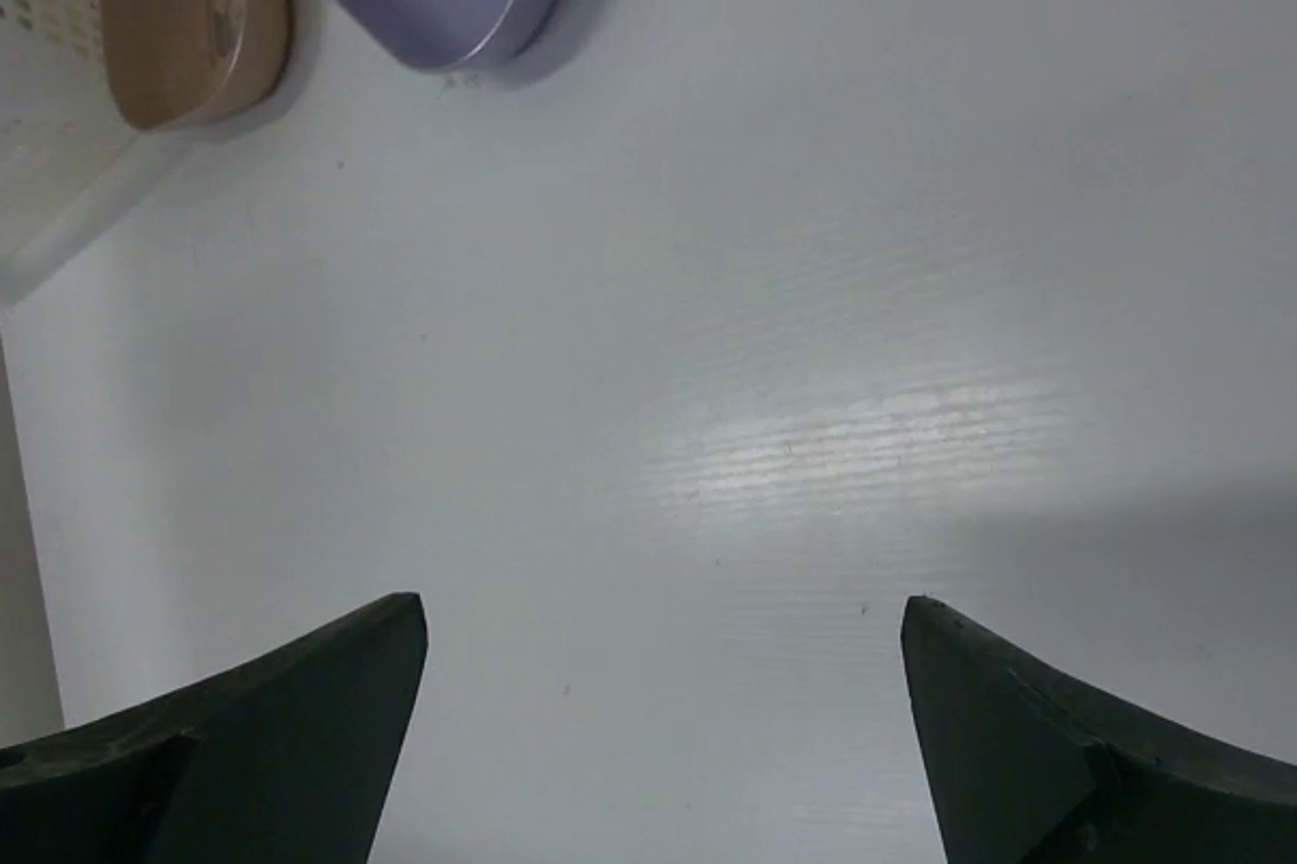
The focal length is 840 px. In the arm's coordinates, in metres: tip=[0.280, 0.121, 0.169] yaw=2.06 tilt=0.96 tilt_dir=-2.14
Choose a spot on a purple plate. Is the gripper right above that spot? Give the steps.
Purple plate: at (427, 33)
Where the gripper would land: (944, 538)
Error right in the picture ≈ -0.228 m
Error up in the picture ≈ 0.212 m
Picture right, in the arm's axes = (cos(yaw), sin(yaw)) = (cos(2.06), sin(2.06)) = (-0.470, 0.883)
Picture up, in the arm's axes = (-sin(yaw), cos(yaw)) = (-0.883, -0.470)
Move = error right × picture right + error up × picture up = -0.228 × (-0.470, 0.883) + 0.212 × (-0.883, -0.470) = (-0.080, -0.301) m
Goal = tip + move = (0.280, 0.121) + (-0.080, -0.301) = (0.200, -0.180) m
Distance to move = √((-0.080)² + (-0.301)²) = 0.311 m
Lined up (within 0.02 m)? 0.311 ≥ 0.02, so no
